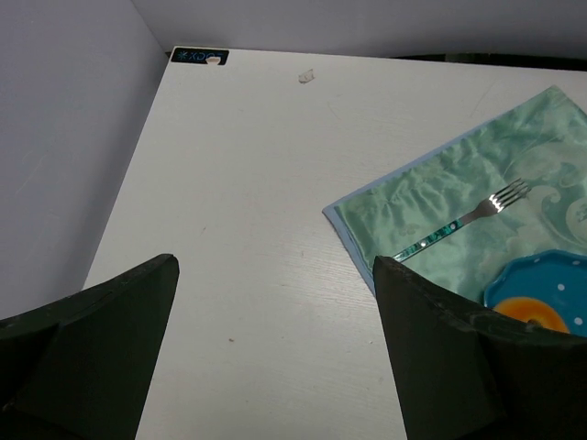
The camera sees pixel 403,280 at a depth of 4.5 in.
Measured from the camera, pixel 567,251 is 17.3 in away.
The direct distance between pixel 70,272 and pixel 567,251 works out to 27.8 in.
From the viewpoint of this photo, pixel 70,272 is 22.5 in away.
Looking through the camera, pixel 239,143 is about 23.3 in away.
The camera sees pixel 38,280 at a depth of 20.5 in.
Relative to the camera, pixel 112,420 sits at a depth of 3.8 in.
